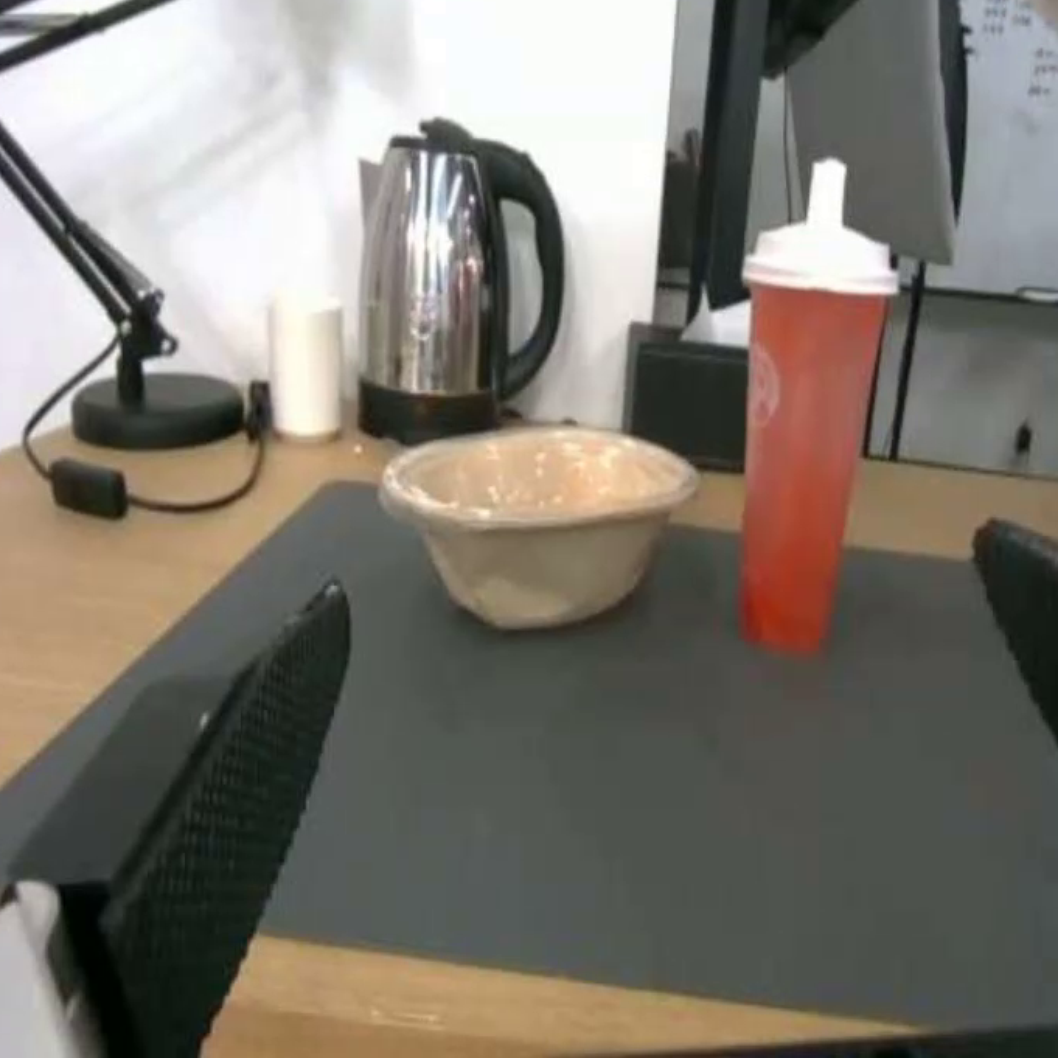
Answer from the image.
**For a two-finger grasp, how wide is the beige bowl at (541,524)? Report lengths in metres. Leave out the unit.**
0.15

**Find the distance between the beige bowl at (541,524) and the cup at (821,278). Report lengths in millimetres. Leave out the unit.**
176

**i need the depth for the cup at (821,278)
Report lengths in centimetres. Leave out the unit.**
40

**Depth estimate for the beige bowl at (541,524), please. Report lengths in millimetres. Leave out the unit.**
407

